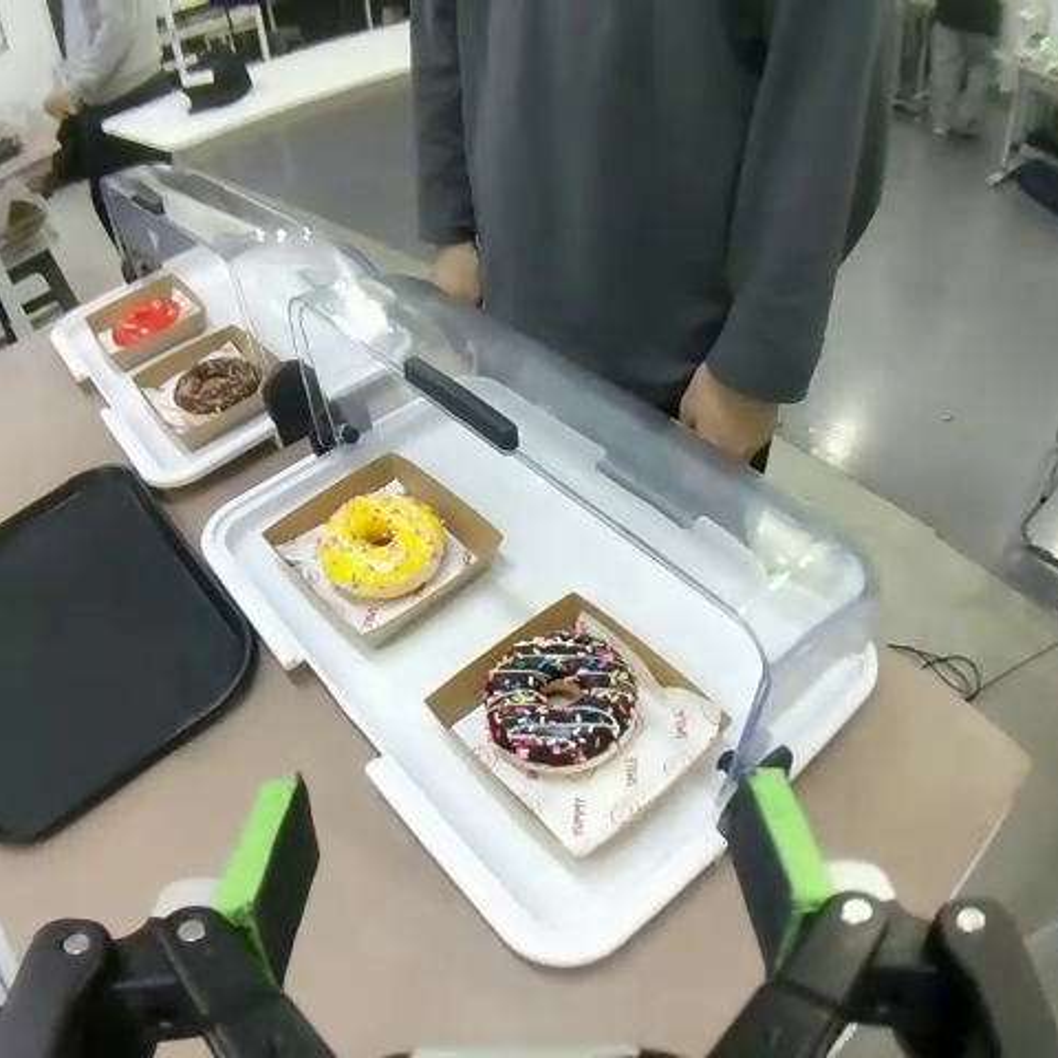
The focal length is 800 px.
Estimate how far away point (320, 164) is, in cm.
359.5
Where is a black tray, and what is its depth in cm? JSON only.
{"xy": [82, 644], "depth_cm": 58.0}
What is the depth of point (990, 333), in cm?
209.0
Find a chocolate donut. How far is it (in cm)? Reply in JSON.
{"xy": [563, 695], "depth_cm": 49.2}
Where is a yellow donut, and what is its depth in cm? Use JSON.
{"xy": [382, 545], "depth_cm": 60.0}
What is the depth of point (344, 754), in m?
0.500
